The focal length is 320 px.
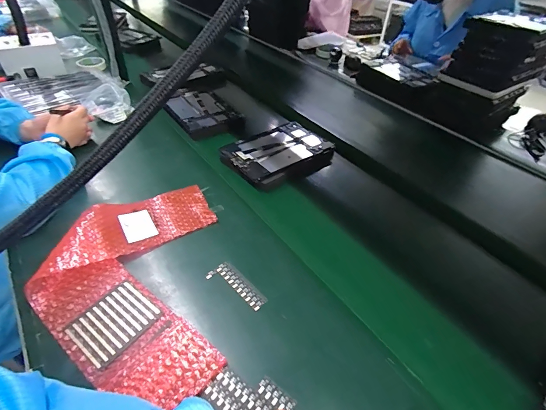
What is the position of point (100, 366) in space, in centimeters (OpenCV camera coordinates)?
(-21.7, 20.2, 39.7)

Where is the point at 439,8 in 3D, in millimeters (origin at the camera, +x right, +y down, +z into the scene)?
(606, -714, 1152)

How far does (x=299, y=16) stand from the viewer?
52.75 inches

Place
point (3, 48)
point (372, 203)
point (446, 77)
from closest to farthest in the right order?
1. point (372, 203)
2. point (446, 77)
3. point (3, 48)

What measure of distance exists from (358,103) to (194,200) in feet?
2.403

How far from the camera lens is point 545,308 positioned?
1.602 ft

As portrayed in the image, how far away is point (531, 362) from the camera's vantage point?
17.14 inches

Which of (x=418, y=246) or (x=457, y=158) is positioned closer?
(x=418, y=246)

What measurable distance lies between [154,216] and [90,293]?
0.164 m

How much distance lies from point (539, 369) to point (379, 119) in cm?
77.3

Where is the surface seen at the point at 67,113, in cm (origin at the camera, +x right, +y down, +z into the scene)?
(-44.8, -20.0, 68.9)

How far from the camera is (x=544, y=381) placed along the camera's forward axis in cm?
41.0

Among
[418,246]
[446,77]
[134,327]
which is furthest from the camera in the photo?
[446,77]

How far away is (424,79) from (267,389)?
98.8 centimetres

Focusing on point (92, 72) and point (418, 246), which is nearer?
point (418, 246)

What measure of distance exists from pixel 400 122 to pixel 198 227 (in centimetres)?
74.0

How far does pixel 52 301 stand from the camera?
1.494 feet

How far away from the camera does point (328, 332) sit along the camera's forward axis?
44.9 cm

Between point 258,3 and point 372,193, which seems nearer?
point 372,193

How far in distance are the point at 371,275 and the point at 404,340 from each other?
0.096 metres

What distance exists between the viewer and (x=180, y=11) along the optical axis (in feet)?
5.604

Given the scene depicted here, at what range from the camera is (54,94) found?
0.859 meters

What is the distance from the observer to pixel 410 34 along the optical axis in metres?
1.348
